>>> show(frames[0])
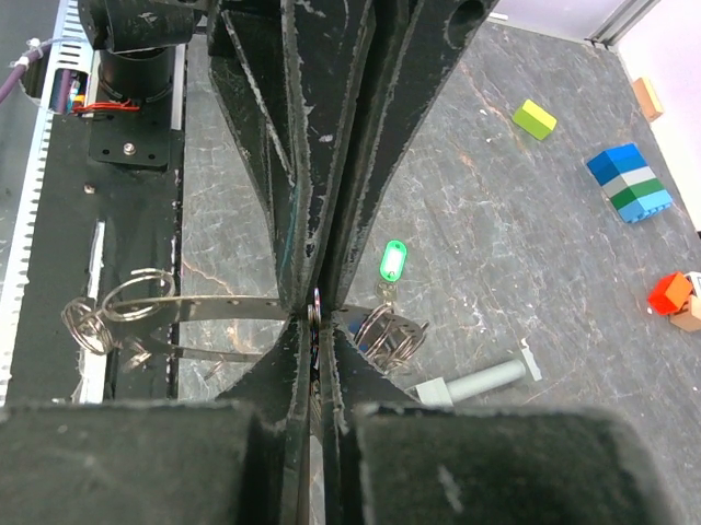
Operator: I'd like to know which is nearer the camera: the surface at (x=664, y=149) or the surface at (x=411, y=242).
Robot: surface at (x=411, y=242)
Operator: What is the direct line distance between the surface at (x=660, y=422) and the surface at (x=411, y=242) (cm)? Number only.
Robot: 33.8
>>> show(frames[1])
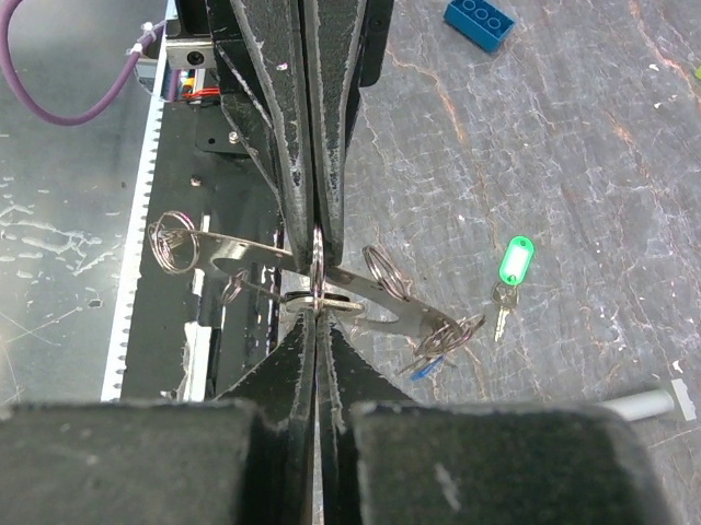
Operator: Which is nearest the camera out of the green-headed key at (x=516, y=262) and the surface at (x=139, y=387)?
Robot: surface at (x=139, y=387)
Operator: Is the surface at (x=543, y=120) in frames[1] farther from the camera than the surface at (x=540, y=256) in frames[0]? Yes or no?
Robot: No.
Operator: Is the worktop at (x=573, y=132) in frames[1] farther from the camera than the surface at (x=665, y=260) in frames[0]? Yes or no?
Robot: No.
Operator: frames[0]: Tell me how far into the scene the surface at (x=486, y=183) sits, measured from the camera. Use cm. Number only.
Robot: 59.0
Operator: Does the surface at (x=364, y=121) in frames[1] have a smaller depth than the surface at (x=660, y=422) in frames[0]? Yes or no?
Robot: Yes.
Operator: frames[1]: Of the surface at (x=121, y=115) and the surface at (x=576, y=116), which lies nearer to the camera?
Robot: surface at (x=121, y=115)
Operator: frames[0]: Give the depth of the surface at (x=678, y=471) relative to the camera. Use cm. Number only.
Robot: 51.5
